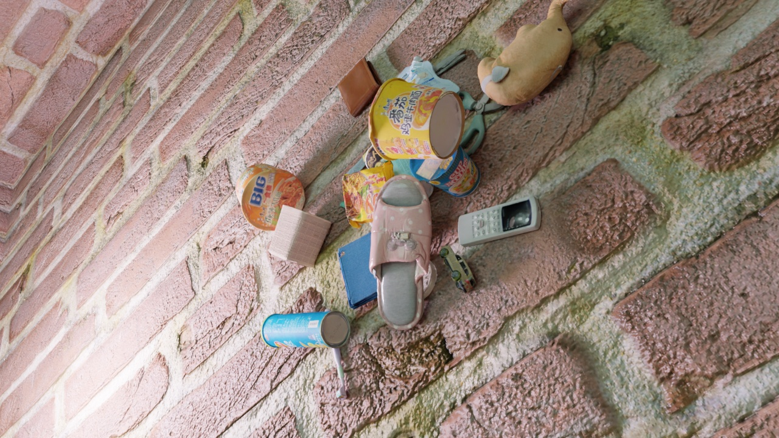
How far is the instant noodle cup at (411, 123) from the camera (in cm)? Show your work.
Edges: (368, 118), (464, 118)
Real size ≈ 15.7 cm
Apparent size = 464 − 368 = 96 px
Focal length ≈ 560 px
Depth = focal length × real size / apparent size = 560 × 15.7 / 96 = 91.6 cm
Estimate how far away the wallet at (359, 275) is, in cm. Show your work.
Edges: (353, 241), (361, 305)
Real size ≈ 12.7 cm
Apparent size = √((361 − 353)² + (305 − 241)²) = 64 px
Depth = focal length × real size / apparent size = 560 × 12.7 / 64 = 111.1 cm
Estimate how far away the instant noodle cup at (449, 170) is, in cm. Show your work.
Edges: (411, 172), (480, 172)
Real size ≈ 12.3 cm
Apparent size = 480 − 411 = 69 px
Depth = focal length × real size / apparent size = 560 × 12.3 / 69 = 99.8 cm
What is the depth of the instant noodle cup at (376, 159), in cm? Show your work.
Edges: (363, 154), (433, 190)
Real size ≈ 15.1 cm
Apparent size = √((433 − 363)² + (190 − 154)²) = 79 px
Depth = focal length × real size / apparent size = 560 × 15.1 / 79 = 107.0 cm
